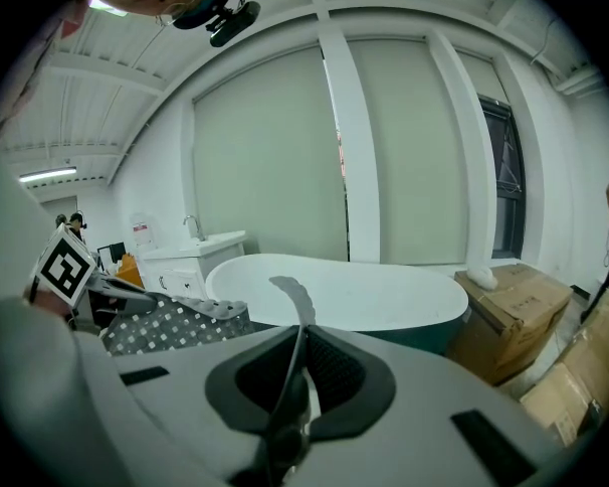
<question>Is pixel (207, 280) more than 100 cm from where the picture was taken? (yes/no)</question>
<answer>No.</answer>
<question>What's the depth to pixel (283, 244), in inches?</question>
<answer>Approximately 53.0 in.</answer>
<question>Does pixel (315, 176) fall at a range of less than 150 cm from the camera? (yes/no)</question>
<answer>Yes.</answer>
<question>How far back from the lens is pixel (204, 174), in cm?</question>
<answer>Approximately 140.6 cm.</answer>
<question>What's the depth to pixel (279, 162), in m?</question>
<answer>Approximately 1.193 m.</answer>
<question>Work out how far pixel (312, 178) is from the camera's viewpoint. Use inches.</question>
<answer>Approximately 45.7 in.</answer>
